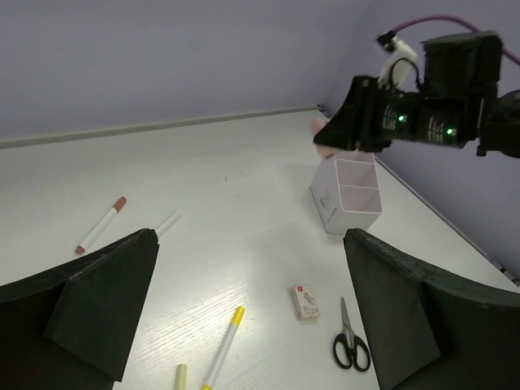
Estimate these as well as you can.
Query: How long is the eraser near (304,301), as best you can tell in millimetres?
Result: 54
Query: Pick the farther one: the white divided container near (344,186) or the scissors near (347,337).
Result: white divided container
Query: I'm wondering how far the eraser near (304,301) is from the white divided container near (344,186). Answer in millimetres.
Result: 232
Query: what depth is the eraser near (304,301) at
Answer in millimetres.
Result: 500
